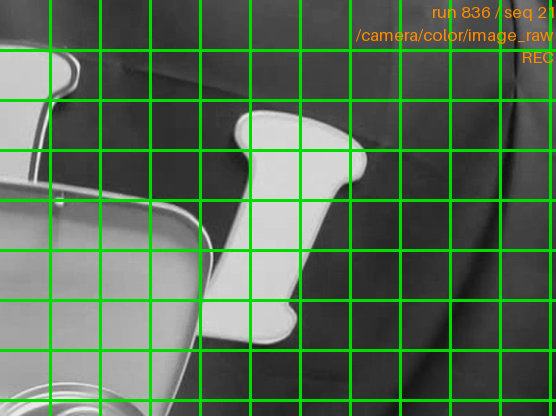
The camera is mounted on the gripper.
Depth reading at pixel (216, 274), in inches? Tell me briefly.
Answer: Somewhere near 19.0 in.
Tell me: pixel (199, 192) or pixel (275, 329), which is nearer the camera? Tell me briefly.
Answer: Should be pixel (199, 192).
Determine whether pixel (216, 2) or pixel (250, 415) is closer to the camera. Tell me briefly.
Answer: The closer one is pixel (216, 2).
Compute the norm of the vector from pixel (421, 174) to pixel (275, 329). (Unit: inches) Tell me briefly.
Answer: The distance is about 11.4 in.
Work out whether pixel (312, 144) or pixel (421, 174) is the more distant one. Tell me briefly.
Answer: Pixel (421, 174) is farther.
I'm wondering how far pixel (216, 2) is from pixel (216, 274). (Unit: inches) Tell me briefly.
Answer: That's roughly 13.0 in.
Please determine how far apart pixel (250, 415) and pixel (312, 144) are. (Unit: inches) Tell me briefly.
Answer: Just about 16.4 in.
